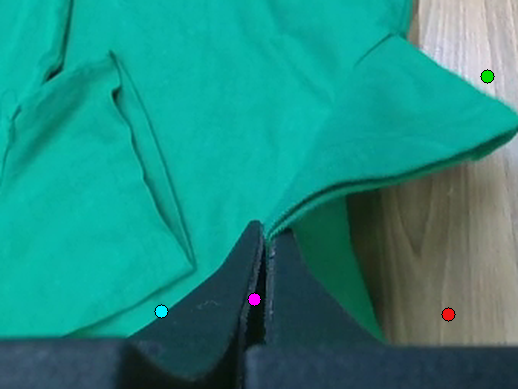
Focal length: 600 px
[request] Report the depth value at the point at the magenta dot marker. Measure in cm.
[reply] 10.1 cm
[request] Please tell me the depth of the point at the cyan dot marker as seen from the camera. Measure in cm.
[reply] 33.3 cm
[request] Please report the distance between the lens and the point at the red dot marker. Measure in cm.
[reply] 27.5 cm
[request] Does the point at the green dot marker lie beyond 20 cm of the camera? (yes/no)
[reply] yes
